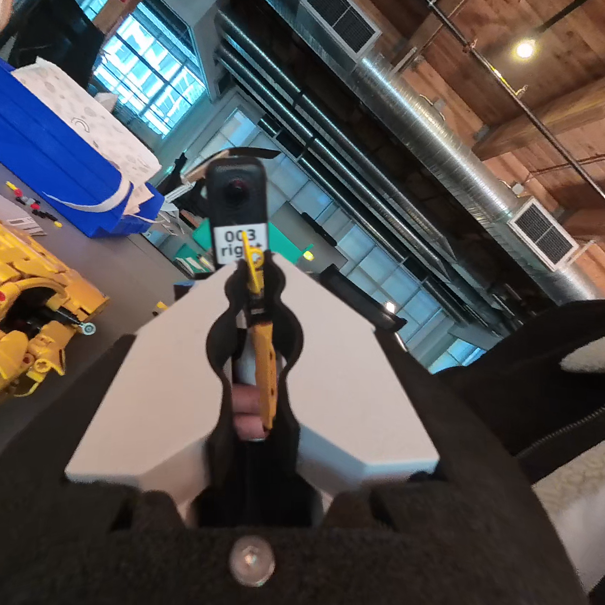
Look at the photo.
Q1. Checking: how far is the beam at (263, 358) from the point at (88, 317)?
a. 0.245 metres b. 0.170 metres c. 0.352 metres d. 0.119 metres
A1. b

Q2. Checking: how far is the point at (576, 532) from the point at (320, 592)?
a. 0.311 metres b. 0.196 metres c. 0.123 metres d. 0.494 metres
A2. a

Q3. Checking: how far is the point at (298, 341) from the point at (531, 465)?
a. 0.455 metres b. 0.287 metres
A3. b

Q4. Checking: how far is the point at (226, 258) from the point at (202, 327)?
a. 0.109 metres b. 0.205 metres
A4. b

Q5. Is the beam at (263, 358) farther from the camera than the point at (202, 327)?
a. No b. Yes
A5. b

Q6. What is the distance between the camera and the point at (298, 341)?
a. 0.160 metres b. 0.097 metres
A6. b

Q7. With the point at (320, 592) as zero, what's the depth of the point at (226, 258)?
a. 0.482 metres b. 0.244 metres c. 0.063 metres d. 0.124 metres
A7. b

